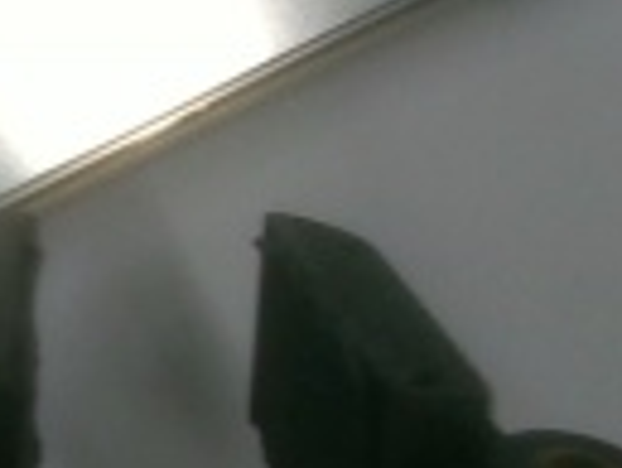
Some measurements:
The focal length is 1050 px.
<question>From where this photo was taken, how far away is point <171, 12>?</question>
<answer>0.130 m.</answer>
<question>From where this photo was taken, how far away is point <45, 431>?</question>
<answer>0.119 m.</answer>
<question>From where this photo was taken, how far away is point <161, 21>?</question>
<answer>0.129 m.</answer>
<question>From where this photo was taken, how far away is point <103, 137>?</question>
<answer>0.125 m.</answer>
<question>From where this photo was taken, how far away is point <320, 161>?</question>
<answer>0.135 m.</answer>
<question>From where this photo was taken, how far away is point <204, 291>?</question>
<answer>0.127 m.</answer>
